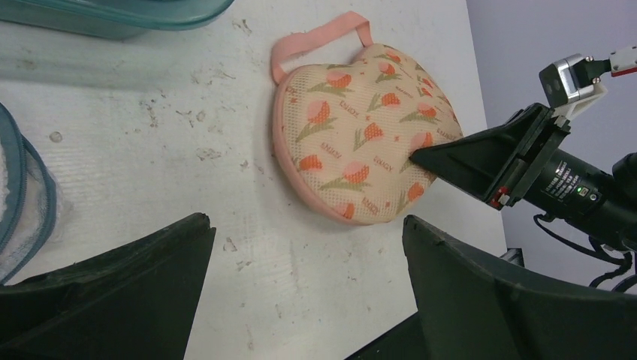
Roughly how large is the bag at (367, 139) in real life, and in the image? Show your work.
Actual size ≈ 22.2 cm
Edge pixels: (289, 35), (414, 201)
Size in pixels = √((414 - 289)² + (201 - 35)²) = 208 px
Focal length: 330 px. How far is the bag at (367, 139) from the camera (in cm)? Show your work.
Depth = focal length · actual size / size in pixels = 330 · 22.2 / 208 = 35.2 cm
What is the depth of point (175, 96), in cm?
26.0
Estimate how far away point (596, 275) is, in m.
0.629
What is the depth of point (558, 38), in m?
0.637
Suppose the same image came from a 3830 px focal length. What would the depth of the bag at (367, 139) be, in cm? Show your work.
Depth = focal length · actual size / size in pixels = 3830 · 22.2 / 208 = 408.8 cm
